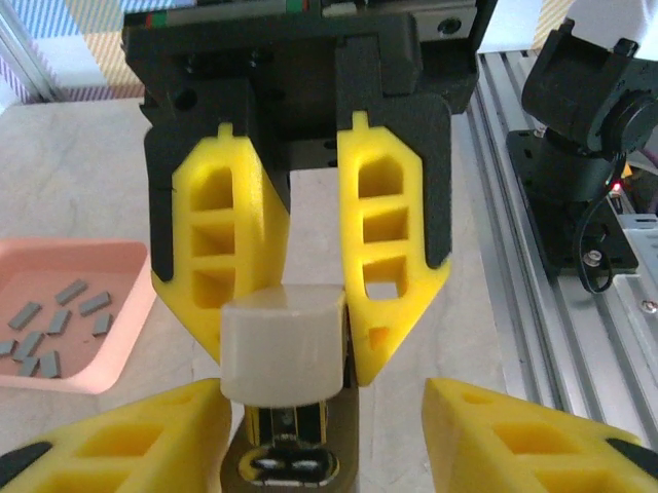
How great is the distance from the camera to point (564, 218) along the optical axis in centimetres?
36.5

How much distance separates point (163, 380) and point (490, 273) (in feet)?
0.96

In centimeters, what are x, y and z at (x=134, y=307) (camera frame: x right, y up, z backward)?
(-15.5, -4.9, -33.1)

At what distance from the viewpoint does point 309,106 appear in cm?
11.9

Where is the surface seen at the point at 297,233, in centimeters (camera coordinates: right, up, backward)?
(-2.6, 1.4, -40.6)

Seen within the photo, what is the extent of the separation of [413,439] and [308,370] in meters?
0.24

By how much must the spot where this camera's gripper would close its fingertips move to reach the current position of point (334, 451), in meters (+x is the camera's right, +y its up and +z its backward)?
(0.001, -0.003, 0.017)

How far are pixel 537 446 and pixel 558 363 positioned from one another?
0.26 metres

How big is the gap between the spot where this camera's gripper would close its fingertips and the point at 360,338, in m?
0.02

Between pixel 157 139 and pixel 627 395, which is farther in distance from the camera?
pixel 627 395

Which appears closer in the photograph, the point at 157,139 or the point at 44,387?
the point at 157,139

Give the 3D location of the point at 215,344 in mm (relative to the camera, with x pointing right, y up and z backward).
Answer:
(-27, -24, -100)

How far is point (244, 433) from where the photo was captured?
80mm

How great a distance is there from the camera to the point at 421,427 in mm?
273

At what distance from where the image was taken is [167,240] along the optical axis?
99 millimetres

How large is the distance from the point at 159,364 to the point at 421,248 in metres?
0.29

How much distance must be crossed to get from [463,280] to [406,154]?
278mm

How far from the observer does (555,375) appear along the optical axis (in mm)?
287

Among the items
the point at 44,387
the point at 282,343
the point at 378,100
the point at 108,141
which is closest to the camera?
the point at 282,343

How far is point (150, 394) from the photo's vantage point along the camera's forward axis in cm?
30.9

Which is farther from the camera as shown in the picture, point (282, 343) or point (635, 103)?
point (635, 103)

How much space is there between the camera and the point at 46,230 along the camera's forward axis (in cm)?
45.3

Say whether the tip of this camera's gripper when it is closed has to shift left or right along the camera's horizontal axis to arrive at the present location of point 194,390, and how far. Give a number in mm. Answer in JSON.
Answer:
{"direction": "left", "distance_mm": 27}

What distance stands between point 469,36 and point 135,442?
0.13 metres

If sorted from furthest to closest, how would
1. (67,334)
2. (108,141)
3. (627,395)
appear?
(108,141), (67,334), (627,395)

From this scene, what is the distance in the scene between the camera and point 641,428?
25.7cm

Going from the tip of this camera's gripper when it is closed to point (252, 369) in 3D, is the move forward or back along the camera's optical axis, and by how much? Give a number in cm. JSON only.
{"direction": "back", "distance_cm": 2.6}
